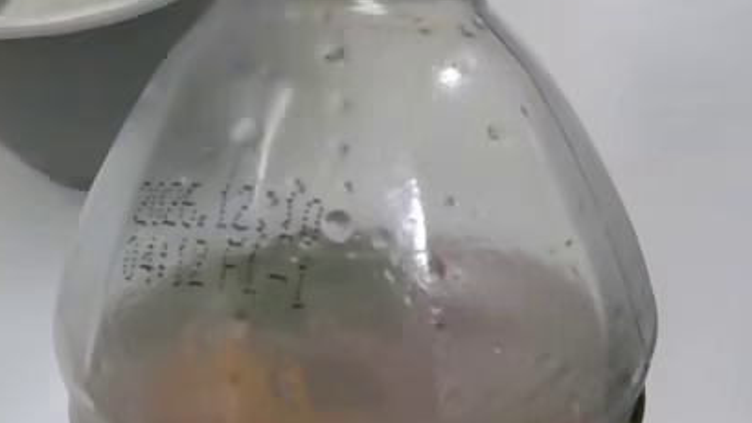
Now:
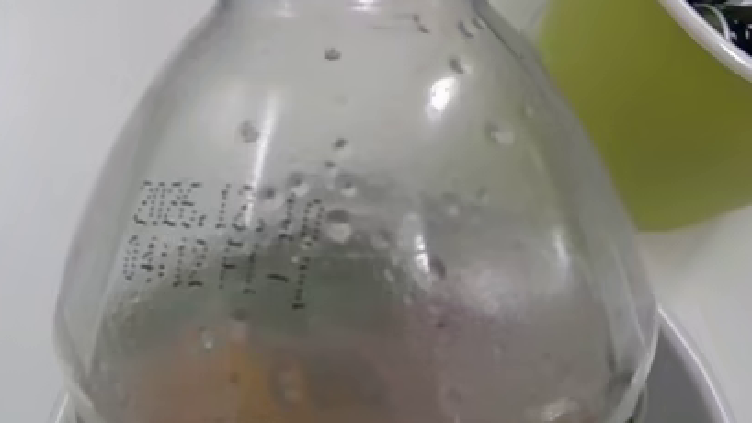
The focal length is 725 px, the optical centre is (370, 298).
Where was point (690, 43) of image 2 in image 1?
out of view
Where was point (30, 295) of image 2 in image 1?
out of view
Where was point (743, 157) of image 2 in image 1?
out of view
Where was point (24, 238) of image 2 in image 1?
out of view
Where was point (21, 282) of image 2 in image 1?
out of view
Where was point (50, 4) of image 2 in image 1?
out of view
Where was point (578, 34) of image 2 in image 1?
out of view
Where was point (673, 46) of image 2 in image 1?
out of view
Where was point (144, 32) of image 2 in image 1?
out of view
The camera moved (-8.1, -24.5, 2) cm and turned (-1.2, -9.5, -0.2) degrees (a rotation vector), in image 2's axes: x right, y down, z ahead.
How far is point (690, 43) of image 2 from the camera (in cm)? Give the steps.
In image 1: out of view, so can't triangulate
Estimated depth ≈ 23.3 cm
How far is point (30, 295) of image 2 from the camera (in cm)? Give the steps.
In image 1: out of view, so can't triangulate
Estimated depth ≈ 40.2 cm
